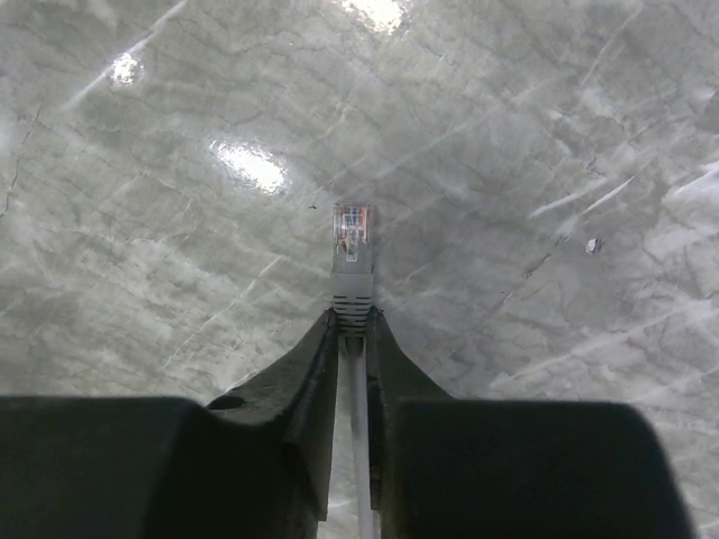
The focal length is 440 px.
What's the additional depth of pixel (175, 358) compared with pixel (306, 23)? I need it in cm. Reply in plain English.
The depth offset of pixel (175, 358) relative to pixel (306, 23) is 4.0 centimeters.
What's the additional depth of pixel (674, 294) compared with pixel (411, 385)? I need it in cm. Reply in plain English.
The depth offset of pixel (674, 294) relative to pixel (411, 385) is 6.0 centimeters.
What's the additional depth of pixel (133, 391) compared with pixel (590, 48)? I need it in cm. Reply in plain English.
The depth offset of pixel (133, 391) relative to pixel (590, 48) is 4.6 centimeters.
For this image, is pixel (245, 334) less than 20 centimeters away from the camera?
yes
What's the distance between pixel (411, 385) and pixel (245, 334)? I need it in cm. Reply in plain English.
The actual distance between pixel (411, 385) and pixel (245, 334) is close to 8.7 centimeters.
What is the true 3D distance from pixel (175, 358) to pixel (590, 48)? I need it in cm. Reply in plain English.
distance from pixel (175, 358) to pixel (590, 48) is roughly 16.4 centimeters
